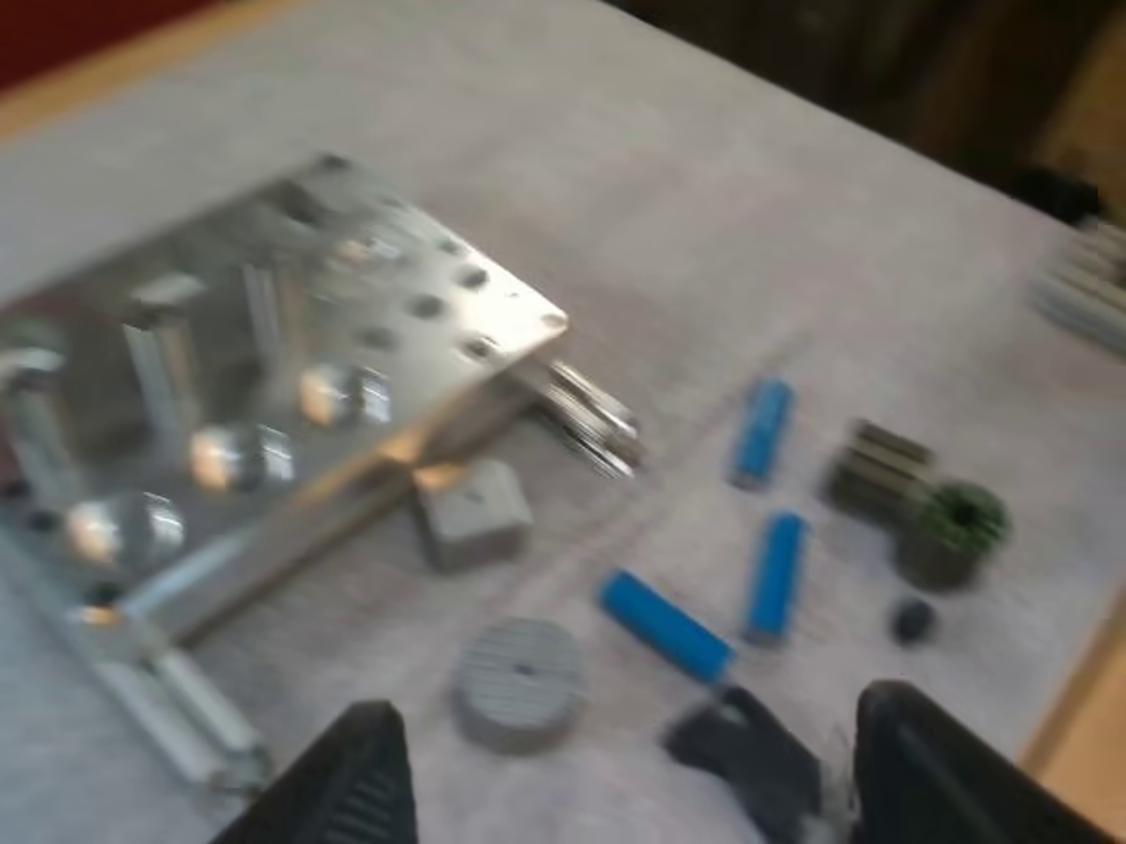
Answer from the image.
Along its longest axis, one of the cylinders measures 0.063 m.
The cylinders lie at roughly 0.453 m from the camera.
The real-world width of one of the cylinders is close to 0.021 m.
